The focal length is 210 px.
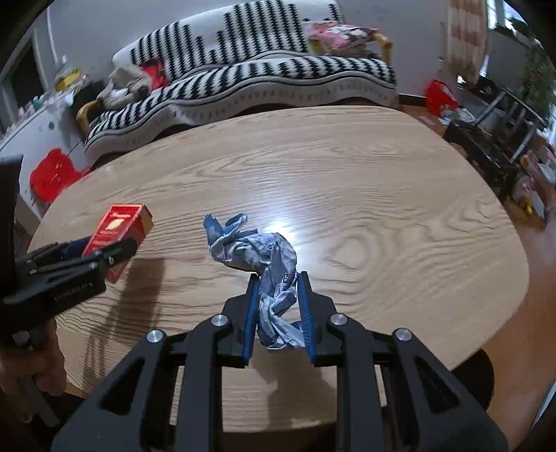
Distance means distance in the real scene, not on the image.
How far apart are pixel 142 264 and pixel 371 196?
0.297 meters

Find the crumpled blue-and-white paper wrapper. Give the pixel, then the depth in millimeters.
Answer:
(263, 268), 110 millimeters

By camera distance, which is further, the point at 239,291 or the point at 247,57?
the point at 247,57

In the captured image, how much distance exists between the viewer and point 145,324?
0.573 ft

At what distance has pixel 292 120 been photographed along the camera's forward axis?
15.66 inches

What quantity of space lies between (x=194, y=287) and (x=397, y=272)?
0.203m

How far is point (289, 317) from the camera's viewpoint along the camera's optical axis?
168 millimetres

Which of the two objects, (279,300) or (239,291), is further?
(239,291)

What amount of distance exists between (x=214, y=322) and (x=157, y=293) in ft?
0.554

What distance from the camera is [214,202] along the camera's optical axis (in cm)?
27.0

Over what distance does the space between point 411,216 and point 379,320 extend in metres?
0.132

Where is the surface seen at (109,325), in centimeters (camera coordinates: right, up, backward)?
(-20.0, -11.5, -17.2)

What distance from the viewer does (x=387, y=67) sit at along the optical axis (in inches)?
27.48

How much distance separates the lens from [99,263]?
116mm

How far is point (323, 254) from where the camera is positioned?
0.206 meters

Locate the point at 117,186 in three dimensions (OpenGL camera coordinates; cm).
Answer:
(-33.9, 8.8, -34.9)

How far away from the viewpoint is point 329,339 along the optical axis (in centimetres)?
6.6

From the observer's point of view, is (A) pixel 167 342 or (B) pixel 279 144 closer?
(A) pixel 167 342
